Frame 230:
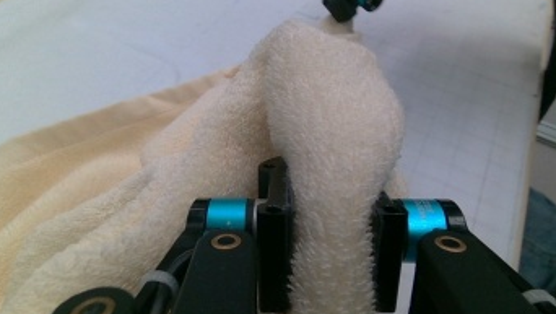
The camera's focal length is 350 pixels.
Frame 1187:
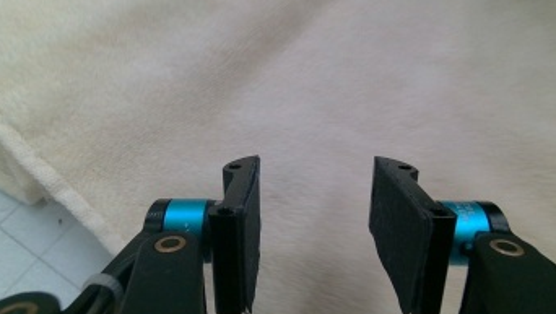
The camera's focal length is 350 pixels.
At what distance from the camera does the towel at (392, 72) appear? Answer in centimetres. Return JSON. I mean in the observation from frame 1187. {"value_cm": 19.8}
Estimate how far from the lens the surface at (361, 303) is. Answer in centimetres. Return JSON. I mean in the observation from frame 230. {"value_cm": 8.1}
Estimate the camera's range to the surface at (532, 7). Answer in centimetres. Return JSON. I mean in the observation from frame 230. {"value_cm": 42.1}
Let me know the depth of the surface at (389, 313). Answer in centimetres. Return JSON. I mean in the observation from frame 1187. {"value_cm": 12.6}
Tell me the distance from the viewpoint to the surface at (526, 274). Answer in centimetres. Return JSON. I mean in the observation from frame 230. {"value_cm": 28.6}
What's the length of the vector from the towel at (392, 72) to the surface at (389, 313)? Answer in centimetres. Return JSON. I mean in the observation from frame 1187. {"value_cm": 12.9}
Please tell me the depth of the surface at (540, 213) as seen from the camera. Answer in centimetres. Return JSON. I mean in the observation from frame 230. {"value_cm": 32.3}
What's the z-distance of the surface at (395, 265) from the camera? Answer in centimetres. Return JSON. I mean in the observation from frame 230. {"value_cm": 8.1}
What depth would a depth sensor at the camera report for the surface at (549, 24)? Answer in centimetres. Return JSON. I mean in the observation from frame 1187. {"value_cm": 23.0}
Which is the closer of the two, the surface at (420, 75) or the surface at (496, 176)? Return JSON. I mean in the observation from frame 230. {"value": "surface at (496, 176)"}
